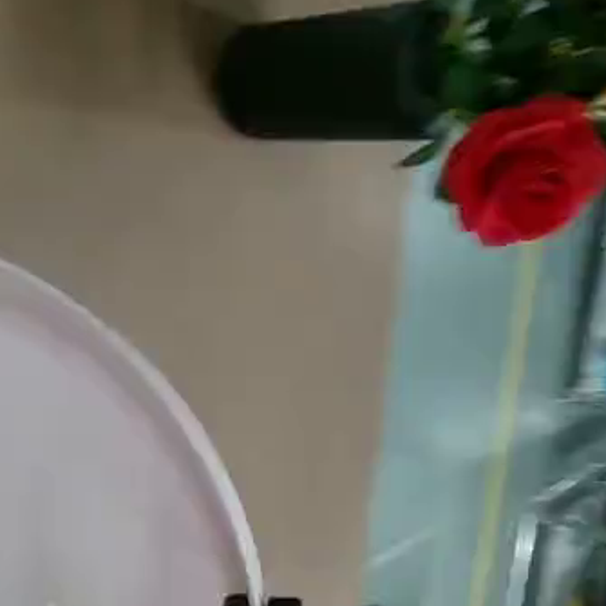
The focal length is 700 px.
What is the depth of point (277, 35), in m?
0.548
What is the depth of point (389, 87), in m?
0.479
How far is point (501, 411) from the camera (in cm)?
305.7
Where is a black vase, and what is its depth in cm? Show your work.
Location: (346, 76)
Opposite edges: (326, 14), (331, 137)
Span in the image = √((331 − 326)² + (137 − 14)²) = 123 px
Actual span ≈ 8.9 cm
Distance = focal length × actual span ÷ span in the image = 700 × 8.9 ÷ 123 = 50.7 cm
